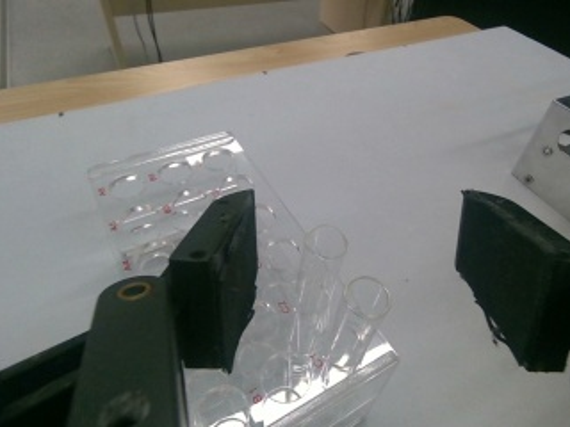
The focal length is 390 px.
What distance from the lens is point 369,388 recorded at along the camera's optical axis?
0.148 metres

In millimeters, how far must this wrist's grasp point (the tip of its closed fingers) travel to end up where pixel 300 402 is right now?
66

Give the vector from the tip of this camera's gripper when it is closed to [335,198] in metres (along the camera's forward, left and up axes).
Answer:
(0.186, -0.020, 0.014)

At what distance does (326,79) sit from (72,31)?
2.117 m

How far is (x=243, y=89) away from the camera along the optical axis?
0.398 meters

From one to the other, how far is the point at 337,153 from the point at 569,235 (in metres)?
0.192

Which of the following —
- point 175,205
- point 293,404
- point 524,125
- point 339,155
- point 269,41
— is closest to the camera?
point 293,404

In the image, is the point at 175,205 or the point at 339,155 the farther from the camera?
the point at 339,155

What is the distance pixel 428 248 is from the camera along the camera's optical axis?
264mm

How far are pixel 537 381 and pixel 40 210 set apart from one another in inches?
13.07

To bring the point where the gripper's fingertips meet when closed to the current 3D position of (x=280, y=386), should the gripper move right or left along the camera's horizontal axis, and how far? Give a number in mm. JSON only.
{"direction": "left", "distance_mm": 21}

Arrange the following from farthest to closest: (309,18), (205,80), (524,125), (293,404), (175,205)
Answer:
(309,18)
(205,80)
(524,125)
(175,205)
(293,404)

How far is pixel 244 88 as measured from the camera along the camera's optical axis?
402 millimetres

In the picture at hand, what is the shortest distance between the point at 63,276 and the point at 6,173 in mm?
118

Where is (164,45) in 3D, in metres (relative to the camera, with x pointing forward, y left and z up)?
(1.927, 0.579, 0.818)

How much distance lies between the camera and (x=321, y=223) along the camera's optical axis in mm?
278

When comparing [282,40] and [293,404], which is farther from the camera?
[282,40]

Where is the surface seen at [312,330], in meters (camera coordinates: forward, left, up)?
(0.150, -0.011, -0.045)

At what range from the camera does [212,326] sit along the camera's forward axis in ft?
0.243

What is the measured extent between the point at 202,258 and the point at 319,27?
7.733 feet

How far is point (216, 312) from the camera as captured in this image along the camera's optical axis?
0.241ft

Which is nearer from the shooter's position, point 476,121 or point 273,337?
point 273,337

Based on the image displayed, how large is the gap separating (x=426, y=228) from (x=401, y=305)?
70 millimetres

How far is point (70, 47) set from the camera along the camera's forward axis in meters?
1.921

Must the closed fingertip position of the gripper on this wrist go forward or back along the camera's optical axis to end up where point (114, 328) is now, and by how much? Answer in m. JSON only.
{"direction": "back", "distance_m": 0.049}

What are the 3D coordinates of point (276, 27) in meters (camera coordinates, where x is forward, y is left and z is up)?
(2.135, 0.040, 1.025)

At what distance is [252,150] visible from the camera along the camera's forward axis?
13.09 inches
